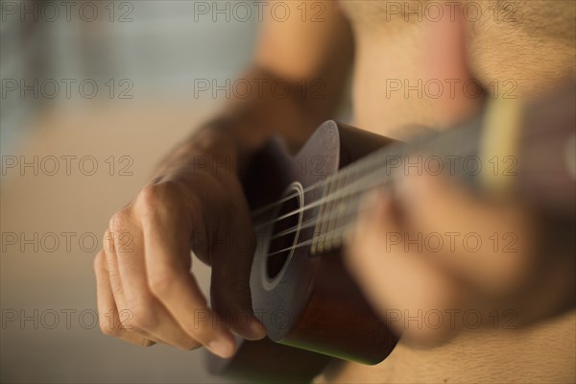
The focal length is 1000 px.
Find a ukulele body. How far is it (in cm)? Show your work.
Location: (300, 275)
Edges: (301, 380), (321, 125)
Span in the image = √((321 − 301)² + (380 − 125)²) = 256 px
Physical span ≈ 14.5 cm
Depth = focal length × physical span ÷ span in the image = 1000 × 14.5 ÷ 256 = 56.6 cm
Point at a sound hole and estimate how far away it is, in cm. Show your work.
Location: (282, 238)
Edges: (271, 278), (296, 192)
Span in the image = √((296 − 271)² + (278 − 192)²) = 90 px
Physical span ≈ 5.5 cm
Depth = focal length × physical span ÷ span in the image = 1000 × 5.5 ÷ 90 = 61.1 cm
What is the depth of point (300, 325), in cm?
55.1
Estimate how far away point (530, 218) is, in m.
0.402
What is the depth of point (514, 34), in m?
0.553
